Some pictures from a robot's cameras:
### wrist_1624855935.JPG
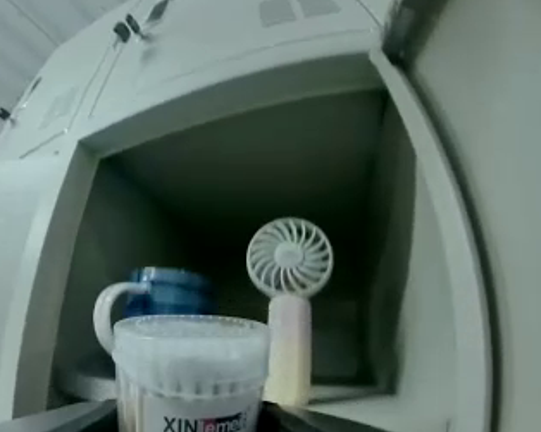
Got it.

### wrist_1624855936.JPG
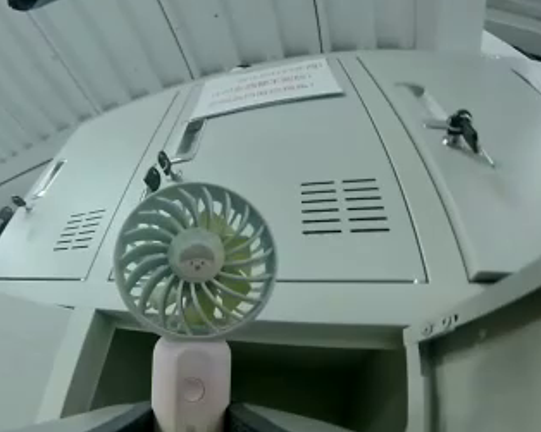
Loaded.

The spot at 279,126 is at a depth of 32.3 cm.
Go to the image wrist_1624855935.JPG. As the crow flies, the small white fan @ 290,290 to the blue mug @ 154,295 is 10.0 cm.
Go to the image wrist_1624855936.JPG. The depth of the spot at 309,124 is 31.4 cm.
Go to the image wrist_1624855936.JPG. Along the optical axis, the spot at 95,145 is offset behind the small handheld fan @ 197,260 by 32.5 cm.
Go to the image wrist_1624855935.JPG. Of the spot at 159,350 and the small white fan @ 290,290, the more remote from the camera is the small white fan @ 290,290.
